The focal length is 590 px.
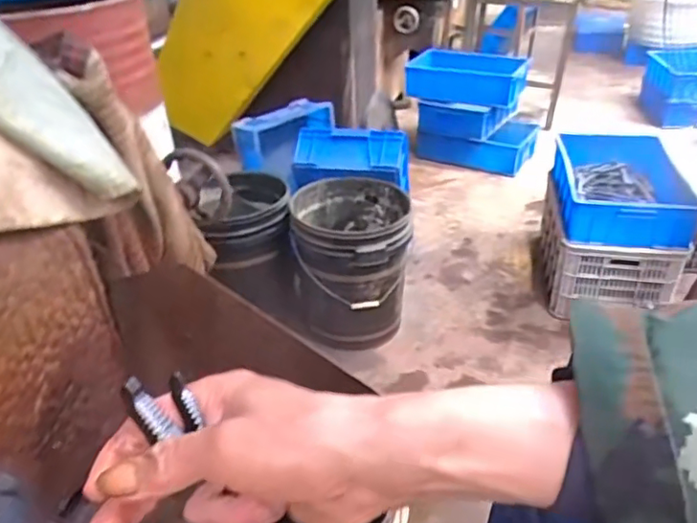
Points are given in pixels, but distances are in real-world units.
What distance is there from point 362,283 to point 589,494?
150.4 centimetres

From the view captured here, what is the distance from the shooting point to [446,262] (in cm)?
239.6

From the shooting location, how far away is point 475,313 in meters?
2.107

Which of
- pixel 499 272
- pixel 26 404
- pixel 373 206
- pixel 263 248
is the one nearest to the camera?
pixel 26 404

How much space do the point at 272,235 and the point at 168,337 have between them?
4.123 ft

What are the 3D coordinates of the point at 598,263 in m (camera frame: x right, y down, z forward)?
(0.811, 0.008, 1.918)

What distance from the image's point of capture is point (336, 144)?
2.025m

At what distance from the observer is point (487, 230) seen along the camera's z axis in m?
2.742

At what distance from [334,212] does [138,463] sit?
1811mm

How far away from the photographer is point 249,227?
5.739 ft

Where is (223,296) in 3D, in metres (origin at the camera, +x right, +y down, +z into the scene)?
(-0.099, 0.028, 0.470)

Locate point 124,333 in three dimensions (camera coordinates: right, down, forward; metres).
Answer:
(-0.207, 0.067, 0.548)

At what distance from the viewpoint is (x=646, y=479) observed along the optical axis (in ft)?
0.816

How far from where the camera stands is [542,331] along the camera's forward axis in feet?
6.561

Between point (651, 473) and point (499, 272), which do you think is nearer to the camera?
point (651, 473)

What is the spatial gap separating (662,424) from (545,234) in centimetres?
230.4

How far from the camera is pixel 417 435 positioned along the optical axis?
265mm

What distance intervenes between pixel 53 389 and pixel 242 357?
17.5 centimetres

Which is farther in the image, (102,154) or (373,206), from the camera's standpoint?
(373,206)

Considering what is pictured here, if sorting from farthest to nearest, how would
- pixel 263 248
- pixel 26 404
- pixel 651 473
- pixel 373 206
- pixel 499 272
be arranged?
pixel 499 272 → pixel 373 206 → pixel 263 248 → pixel 26 404 → pixel 651 473

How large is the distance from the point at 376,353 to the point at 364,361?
0.161ft

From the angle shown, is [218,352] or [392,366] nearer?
[218,352]

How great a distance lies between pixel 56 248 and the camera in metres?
0.487
